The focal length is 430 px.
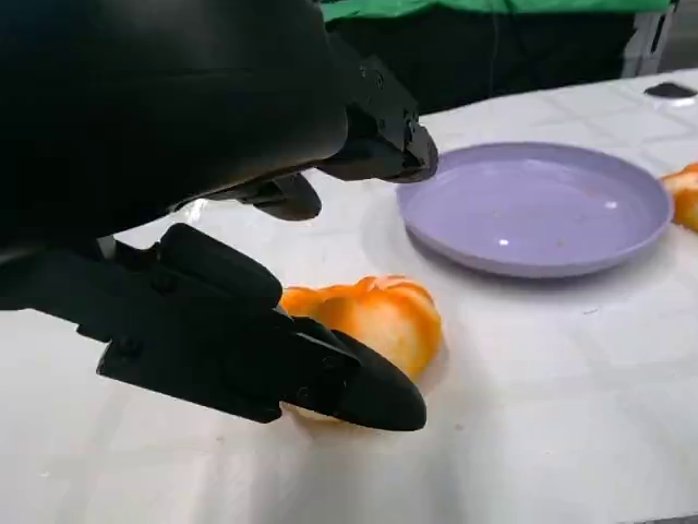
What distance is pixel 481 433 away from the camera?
0.207 metres

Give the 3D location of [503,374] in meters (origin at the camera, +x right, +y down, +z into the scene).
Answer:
(0.081, 0.061, 0.233)

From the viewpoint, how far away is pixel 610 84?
25.08 inches

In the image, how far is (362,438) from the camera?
0.692 ft

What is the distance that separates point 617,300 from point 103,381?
1.058 ft

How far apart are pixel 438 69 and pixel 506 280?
707 mm

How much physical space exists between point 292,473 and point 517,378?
12.6 centimetres

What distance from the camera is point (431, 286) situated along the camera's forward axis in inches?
11.79

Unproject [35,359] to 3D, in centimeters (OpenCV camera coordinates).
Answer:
(-21.0, 6.3, 27.9)

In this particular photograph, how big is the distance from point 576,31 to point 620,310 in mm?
857

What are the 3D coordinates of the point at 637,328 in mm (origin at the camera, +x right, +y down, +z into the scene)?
(166, 38, 250)

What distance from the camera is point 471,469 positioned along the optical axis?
193 mm

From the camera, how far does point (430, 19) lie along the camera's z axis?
0.816 m

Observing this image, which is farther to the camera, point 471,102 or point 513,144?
point 471,102

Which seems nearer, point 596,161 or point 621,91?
point 596,161

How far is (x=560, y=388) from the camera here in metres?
0.223

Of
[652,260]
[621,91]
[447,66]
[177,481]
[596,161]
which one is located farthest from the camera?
[447,66]

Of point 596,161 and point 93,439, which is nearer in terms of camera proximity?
point 93,439

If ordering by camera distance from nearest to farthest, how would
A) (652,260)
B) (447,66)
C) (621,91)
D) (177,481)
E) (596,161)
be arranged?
(177,481), (652,260), (596,161), (621,91), (447,66)

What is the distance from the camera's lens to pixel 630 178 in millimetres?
343

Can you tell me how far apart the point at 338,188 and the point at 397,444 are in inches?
11.28

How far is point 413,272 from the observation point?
31.4 cm

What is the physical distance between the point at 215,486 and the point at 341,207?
0.865 feet
